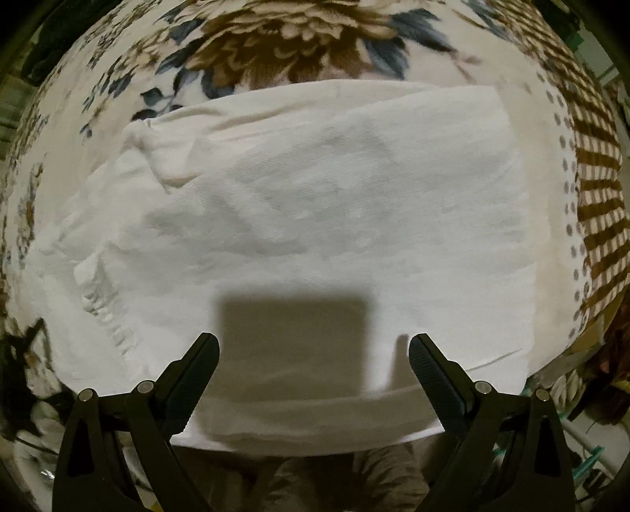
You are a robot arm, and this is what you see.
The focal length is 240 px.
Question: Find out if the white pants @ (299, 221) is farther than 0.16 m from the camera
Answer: no

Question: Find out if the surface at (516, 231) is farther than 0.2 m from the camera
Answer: no

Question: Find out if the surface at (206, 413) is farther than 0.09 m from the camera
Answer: yes

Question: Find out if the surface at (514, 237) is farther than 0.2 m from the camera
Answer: no

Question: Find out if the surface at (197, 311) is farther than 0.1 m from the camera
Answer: yes

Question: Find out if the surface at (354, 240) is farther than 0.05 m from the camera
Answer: yes

